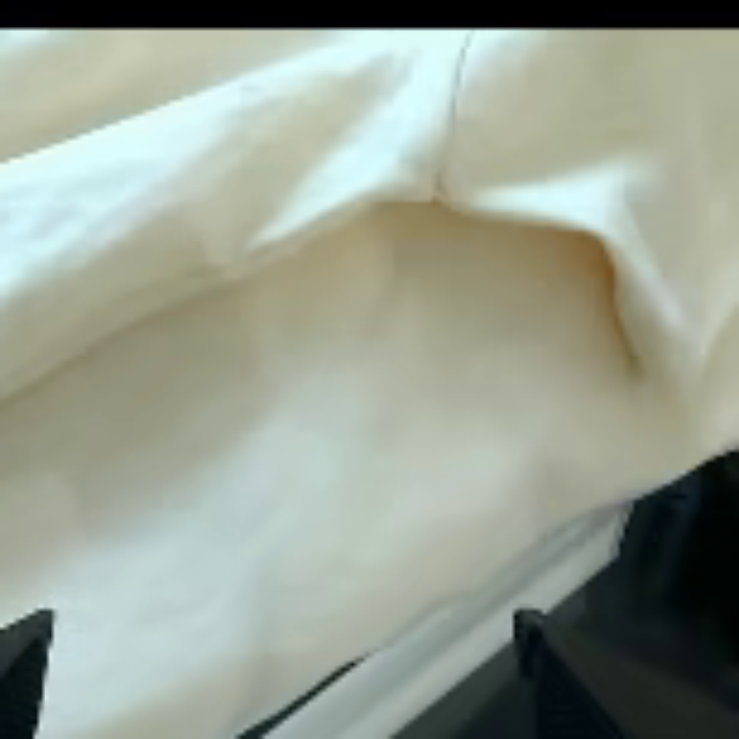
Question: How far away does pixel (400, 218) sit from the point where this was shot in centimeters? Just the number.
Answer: 29.7

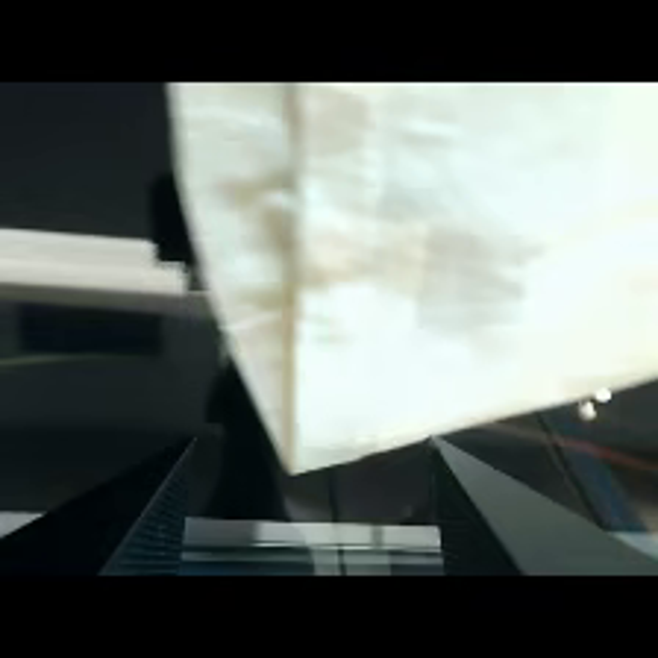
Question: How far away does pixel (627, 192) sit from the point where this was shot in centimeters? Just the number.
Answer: 19.8

